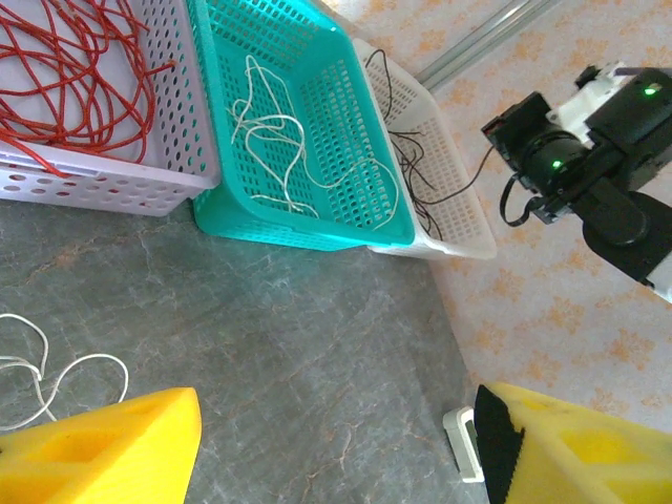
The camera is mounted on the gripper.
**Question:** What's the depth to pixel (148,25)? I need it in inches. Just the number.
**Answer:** 16.5

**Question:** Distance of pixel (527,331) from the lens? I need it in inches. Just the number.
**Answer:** 26.3

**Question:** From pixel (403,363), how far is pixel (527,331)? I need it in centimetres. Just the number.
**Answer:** 25.2

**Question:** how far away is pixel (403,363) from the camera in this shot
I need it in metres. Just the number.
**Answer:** 0.552

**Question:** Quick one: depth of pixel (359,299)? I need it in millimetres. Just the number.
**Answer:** 539

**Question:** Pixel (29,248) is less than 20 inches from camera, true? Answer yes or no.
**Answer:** yes

